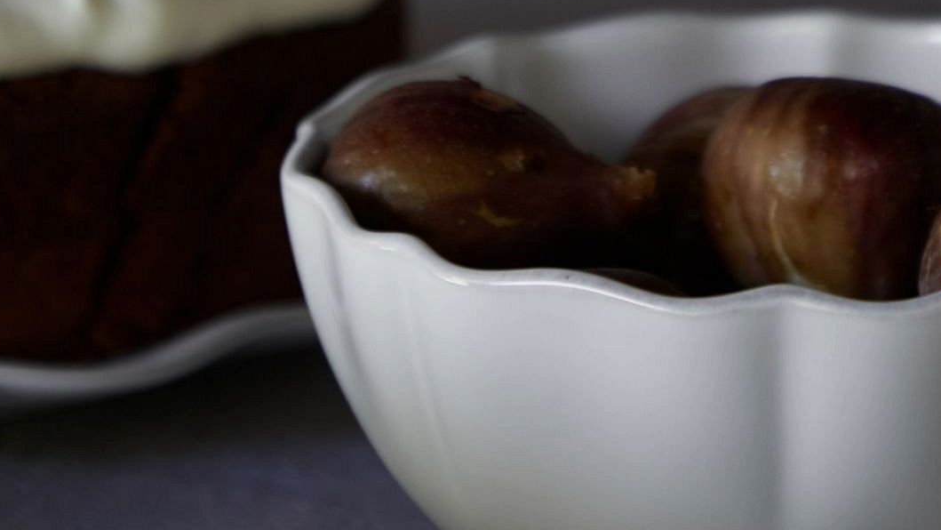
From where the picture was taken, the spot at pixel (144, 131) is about 58.0 cm away.
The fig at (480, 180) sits 48.3 cm from the camera.
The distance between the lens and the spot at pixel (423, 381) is 45.9 cm.
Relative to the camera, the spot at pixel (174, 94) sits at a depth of 58.1 cm.
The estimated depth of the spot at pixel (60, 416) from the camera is 58.6 cm.
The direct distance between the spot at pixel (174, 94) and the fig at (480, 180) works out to 11.4 cm.
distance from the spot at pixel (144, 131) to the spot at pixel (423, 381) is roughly 13.6 cm
